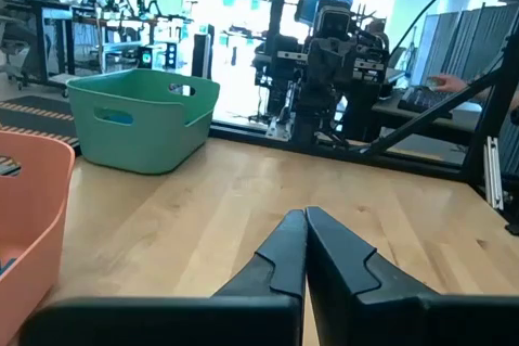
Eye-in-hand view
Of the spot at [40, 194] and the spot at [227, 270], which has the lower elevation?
spot at [227, 270]
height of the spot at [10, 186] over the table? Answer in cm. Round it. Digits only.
7
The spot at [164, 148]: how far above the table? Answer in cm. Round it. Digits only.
4
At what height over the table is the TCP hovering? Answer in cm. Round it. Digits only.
19
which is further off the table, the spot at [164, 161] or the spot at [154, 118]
spot at [154, 118]
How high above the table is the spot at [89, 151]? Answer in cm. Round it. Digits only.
2
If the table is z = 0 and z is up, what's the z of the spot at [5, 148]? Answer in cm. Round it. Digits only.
11
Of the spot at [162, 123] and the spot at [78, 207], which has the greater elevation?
spot at [162, 123]
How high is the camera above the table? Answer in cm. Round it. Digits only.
24
